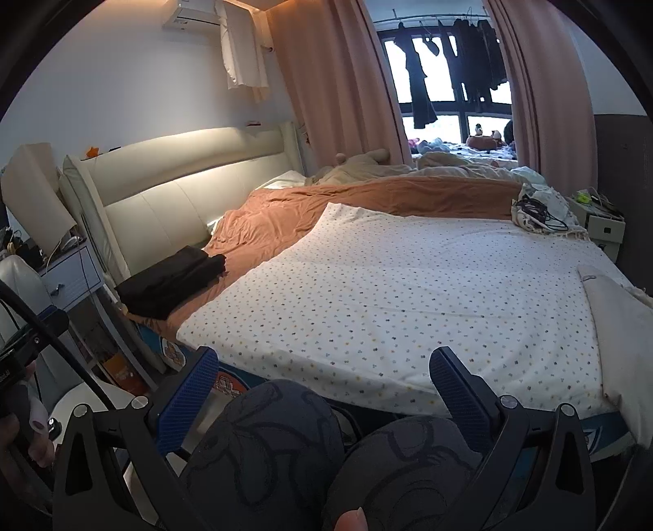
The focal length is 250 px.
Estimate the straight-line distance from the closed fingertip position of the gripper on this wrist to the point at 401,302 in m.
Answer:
0.389

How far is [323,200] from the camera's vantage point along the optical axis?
1137 millimetres

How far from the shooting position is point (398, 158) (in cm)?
160.8

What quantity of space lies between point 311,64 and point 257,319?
195.2cm

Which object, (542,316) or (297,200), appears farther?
(297,200)

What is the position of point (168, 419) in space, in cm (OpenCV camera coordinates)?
(-4.9, 4.6, 6.4)

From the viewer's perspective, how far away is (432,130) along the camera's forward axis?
81.44 inches

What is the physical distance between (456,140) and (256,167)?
1.973 m

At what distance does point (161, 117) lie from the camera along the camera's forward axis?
3.402 feet

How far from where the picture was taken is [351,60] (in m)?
1.355

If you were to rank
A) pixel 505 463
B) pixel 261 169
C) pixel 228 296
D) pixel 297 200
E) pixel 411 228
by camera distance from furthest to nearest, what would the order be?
1. pixel 261 169
2. pixel 297 200
3. pixel 411 228
4. pixel 228 296
5. pixel 505 463

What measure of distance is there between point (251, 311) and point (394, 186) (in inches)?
32.83

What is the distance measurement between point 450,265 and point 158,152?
4.398 feet

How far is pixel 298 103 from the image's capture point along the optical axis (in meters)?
1.680

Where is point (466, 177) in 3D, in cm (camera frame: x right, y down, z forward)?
(62.9, -43.4, 93.7)

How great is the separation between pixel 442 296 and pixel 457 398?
1.442 ft

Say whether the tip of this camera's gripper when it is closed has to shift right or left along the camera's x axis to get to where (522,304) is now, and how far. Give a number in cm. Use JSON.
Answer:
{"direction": "right", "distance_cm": 39.3}

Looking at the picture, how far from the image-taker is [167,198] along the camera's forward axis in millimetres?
1048

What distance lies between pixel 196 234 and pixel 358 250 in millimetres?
882

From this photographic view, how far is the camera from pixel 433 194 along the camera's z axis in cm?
97.0

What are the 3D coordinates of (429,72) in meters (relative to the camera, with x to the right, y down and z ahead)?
(1.047, -1.997, 1.748)

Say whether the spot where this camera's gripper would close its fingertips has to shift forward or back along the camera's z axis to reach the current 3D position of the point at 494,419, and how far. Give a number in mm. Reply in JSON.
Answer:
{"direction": "back", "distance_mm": 70}

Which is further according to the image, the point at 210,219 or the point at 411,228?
the point at 210,219

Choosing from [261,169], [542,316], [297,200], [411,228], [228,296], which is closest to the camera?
[542,316]

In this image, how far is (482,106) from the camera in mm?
1643

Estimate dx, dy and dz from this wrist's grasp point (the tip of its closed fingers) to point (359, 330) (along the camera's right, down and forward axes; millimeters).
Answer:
(64, 52, 302)

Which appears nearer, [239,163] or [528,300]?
[528,300]
